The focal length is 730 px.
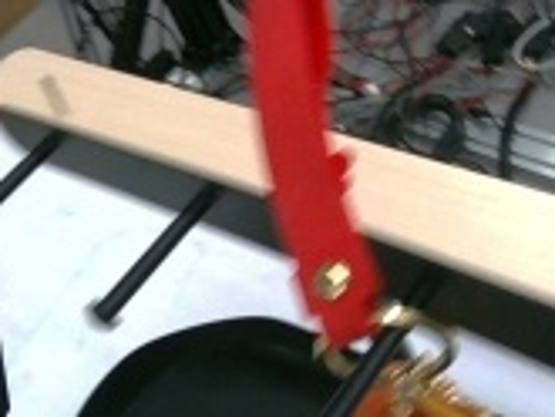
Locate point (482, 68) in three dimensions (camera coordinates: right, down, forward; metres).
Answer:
(0.365, -0.247, 1.319)

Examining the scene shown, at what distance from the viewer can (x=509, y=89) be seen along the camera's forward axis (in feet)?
4.171

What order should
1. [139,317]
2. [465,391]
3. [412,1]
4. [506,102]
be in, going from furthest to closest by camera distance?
[412,1], [506,102], [139,317], [465,391]

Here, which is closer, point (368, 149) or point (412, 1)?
point (368, 149)

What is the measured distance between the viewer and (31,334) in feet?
1.400

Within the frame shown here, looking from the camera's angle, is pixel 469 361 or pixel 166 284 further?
pixel 166 284

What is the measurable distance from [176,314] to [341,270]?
0.261m

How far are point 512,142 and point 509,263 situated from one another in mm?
867

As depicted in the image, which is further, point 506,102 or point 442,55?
point 442,55

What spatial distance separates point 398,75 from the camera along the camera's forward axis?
138.0cm

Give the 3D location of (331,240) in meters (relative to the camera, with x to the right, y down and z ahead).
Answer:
(0.011, 0.007, 0.154)

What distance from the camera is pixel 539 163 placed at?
115.3cm

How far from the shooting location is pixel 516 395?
0.320 m

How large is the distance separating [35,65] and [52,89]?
4.9cm

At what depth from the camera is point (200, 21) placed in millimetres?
1456

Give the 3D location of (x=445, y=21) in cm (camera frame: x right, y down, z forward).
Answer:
(32.4, -35.8, 143.0)

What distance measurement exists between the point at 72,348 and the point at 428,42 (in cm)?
115.0

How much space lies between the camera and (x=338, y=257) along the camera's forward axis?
0.502ft

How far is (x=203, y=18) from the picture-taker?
1.455 metres

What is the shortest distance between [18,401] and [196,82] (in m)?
1.189

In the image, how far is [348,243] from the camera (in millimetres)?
153

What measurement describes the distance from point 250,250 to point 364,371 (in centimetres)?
26.7

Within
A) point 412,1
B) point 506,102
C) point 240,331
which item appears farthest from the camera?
point 412,1
